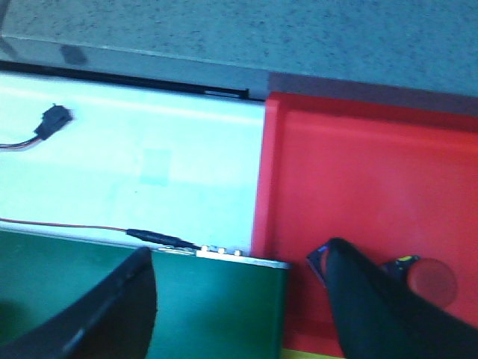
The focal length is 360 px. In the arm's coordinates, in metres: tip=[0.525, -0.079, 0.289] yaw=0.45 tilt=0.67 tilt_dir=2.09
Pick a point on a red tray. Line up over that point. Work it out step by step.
Red tray: at (377, 176)
Spot straight below the gripper: (256, 282)
Gap right in the picture ≈ 0.131 m
Gap up in the picture ≈ 0.106 m
Picture right, in the arm's axes = (cos(yaw), sin(yaw)) = (cos(0.45), sin(0.45)) = (0.900, 0.435)
Picture up, in the arm's axes = (-sin(yaw), cos(yaw)) = (-0.435, 0.900)
Move = gap right * picture right + gap up * picture up = 0.131 * (0.900, 0.435) + 0.106 * (-0.435, 0.900) = (0.072, 0.152) m
New position = tip + move = (0.525, -0.079) + (0.072, 0.152) = (0.597, 0.073) m
Length of the move = sqrt(0.072^2 + 0.152^2) = 0.168 m
Lined up to begin with (within 0.02 m)? 0.168 >= 0.02, so no
